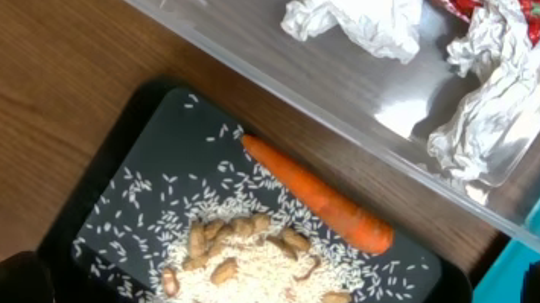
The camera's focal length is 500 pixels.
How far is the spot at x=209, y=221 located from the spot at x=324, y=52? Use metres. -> 0.154m
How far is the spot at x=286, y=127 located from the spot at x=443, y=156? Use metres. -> 0.115m
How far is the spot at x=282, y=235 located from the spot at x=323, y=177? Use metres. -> 0.053m
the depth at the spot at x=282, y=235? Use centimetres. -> 38.0cm
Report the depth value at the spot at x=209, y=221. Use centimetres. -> 38.3cm
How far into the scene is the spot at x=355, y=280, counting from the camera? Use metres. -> 0.380m
